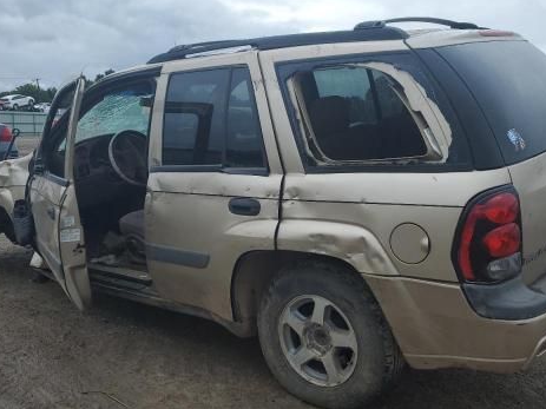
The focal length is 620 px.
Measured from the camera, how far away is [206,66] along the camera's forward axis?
3671 millimetres

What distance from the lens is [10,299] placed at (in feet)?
16.6

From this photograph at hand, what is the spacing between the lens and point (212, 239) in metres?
3.46

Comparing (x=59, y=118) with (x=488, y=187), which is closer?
(x=488, y=187)

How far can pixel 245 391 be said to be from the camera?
346 cm

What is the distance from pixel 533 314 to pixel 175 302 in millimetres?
2144

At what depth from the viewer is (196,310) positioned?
3.76 m

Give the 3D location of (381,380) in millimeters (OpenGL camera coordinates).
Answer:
(523, -847, -2955)

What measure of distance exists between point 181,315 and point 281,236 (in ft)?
6.15

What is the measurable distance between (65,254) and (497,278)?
2683mm

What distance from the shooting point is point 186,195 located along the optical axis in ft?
11.9

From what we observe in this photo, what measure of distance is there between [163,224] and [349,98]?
4.47 ft

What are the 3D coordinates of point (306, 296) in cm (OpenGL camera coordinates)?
(17, -47, -314)

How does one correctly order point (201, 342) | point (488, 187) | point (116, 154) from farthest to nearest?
point (116, 154)
point (201, 342)
point (488, 187)

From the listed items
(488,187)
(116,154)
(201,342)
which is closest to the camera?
(488,187)

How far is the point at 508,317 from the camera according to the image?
2.55 meters

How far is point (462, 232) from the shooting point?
259cm

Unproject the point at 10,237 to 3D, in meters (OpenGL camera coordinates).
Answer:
(-2.44, -0.31, -5.80)

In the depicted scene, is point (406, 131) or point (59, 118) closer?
point (406, 131)

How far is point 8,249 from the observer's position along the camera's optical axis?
268 inches

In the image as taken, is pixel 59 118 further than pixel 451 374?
Yes

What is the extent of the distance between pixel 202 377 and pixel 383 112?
1876 millimetres

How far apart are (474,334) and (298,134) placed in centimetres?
130
